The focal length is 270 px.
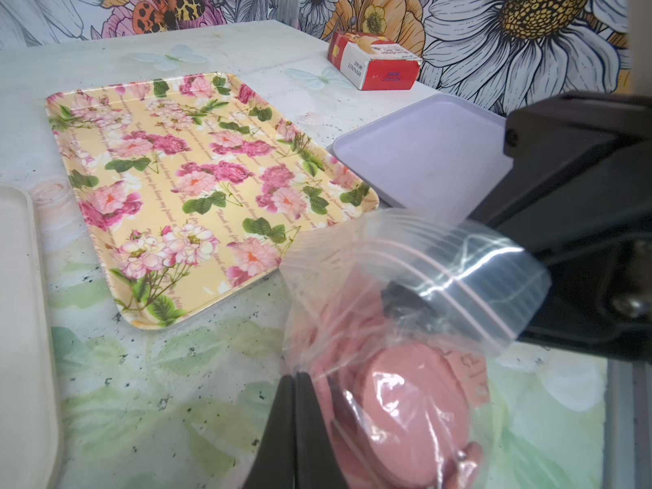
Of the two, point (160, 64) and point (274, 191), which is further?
point (160, 64)

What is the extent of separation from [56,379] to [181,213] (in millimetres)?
122

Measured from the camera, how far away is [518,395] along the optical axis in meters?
0.18

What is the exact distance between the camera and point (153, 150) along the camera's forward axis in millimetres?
246

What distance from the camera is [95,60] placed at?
348 millimetres

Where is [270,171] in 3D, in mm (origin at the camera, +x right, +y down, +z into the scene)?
(-56, -68, 265)

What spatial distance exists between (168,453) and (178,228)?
5.29 inches

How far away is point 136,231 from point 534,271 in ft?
0.75

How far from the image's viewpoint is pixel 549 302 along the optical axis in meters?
0.11

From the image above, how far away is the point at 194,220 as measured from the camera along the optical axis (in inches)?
8.17

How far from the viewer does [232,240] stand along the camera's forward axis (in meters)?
0.20

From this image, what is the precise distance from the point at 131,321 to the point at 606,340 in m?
0.20

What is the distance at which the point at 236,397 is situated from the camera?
0.15m

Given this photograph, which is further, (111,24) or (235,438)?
(111,24)

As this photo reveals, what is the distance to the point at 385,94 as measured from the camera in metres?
0.46

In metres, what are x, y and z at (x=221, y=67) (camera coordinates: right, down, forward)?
(-0.167, -0.262, 0.411)

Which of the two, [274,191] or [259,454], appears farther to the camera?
[274,191]
